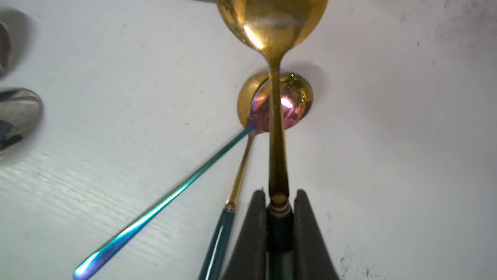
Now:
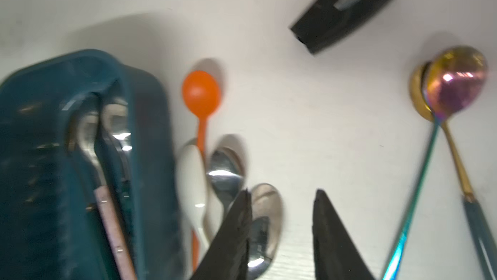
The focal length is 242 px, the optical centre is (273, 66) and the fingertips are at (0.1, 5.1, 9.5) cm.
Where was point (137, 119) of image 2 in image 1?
out of view
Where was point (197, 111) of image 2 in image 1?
out of view
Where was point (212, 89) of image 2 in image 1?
out of view
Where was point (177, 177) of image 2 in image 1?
out of view
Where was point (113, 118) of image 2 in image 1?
out of view
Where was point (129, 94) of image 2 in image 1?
out of view
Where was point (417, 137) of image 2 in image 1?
[223, 133]
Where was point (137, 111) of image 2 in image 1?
out of view
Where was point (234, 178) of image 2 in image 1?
out of view
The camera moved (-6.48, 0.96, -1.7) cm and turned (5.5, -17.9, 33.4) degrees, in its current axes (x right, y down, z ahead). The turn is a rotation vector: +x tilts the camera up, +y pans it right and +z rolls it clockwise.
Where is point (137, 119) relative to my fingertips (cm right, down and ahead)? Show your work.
In image 1: out of view, so can't triangulate
Depth: about 18.9 cm
Right of the camera: about -10.7 cm
Down from the camera: about 3.9 cm
Offset = (right, down, depth) - fingertips = (-10.7, 3.9, 18.9) - (0.1, 5.1, 9.5) = (-10.8, -1.2, 9.4) cm
Is that point where the fingertips would close? no
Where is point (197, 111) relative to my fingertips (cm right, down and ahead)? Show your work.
In image 1: out of view, so can't triangulate
Depth: about 23.5 cm
Right of the camera: about -7.4 cm
Down from the camera: about 4.1 cm
Offset = (right, down, depth) - fingertips = (-7.4, 4.1, 23.5) - (0.1, 5.1, 9.5) = (-7.5, -1.0, 14.0) cm
Is that point where the fingertips would close? no
